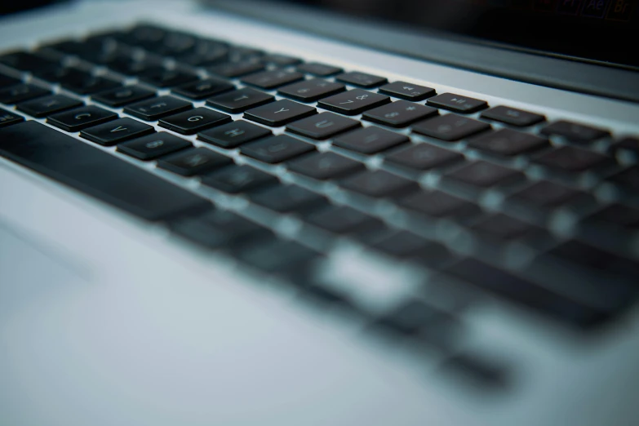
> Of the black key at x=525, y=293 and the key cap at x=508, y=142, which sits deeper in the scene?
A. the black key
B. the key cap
B
